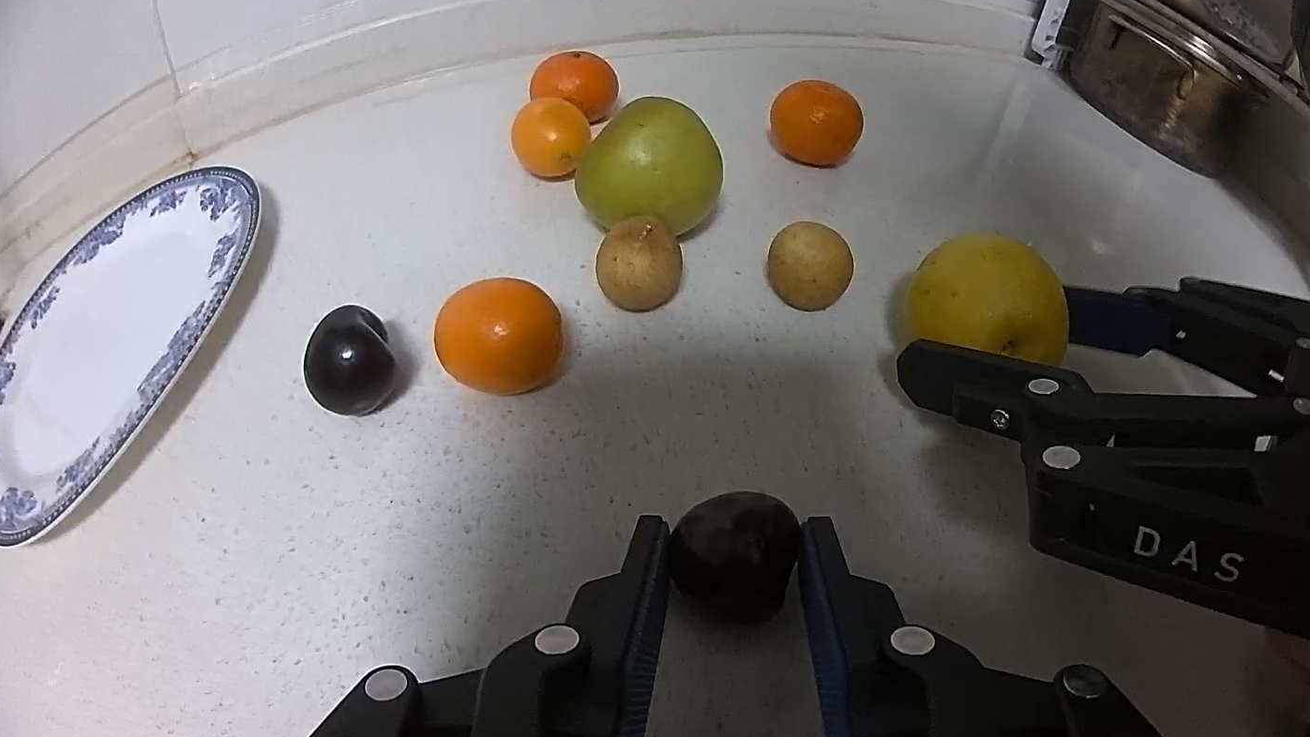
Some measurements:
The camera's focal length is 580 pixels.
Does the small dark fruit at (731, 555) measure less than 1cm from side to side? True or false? False.
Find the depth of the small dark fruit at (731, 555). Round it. From the viewpoint of this photo, the small dark fruit at (731, 555) is 11cm away.
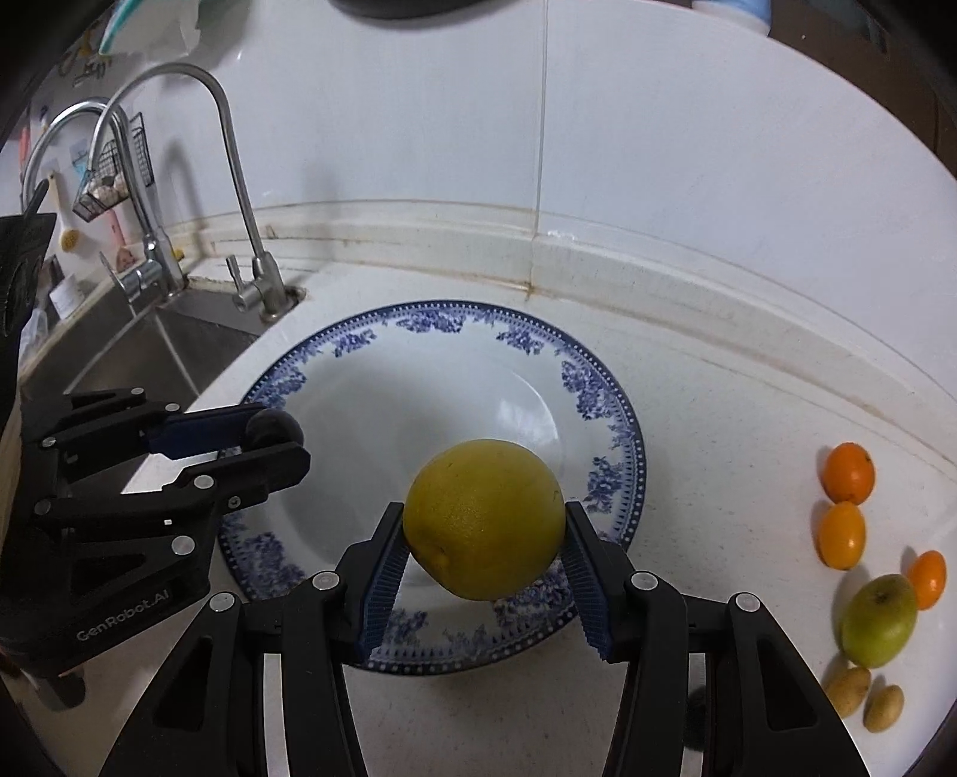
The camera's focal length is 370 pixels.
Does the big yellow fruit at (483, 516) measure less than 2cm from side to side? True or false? False.
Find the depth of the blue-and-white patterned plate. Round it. From the viewpoint of this photo, the blue-and-white patterned plate is 20cm away.
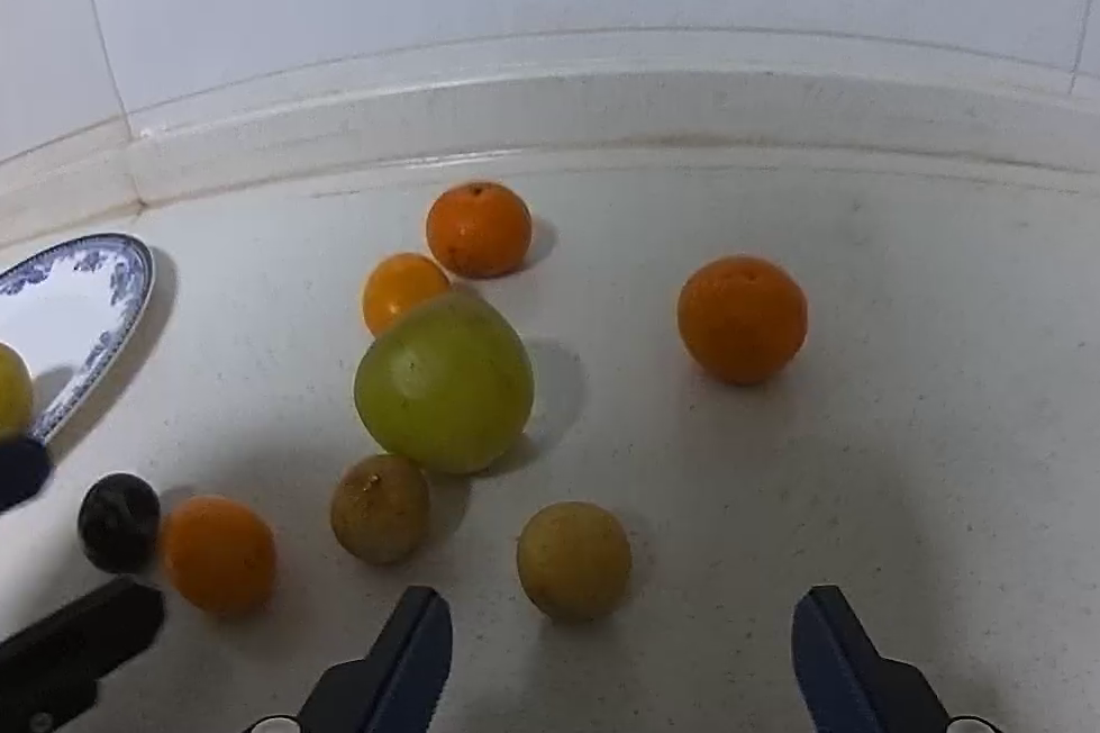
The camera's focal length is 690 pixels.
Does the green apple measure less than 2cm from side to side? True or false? False.
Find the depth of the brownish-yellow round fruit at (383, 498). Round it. From the viewpoint of this photo, the brownish-yellow round fruit at (383, 498) is 16cm away.
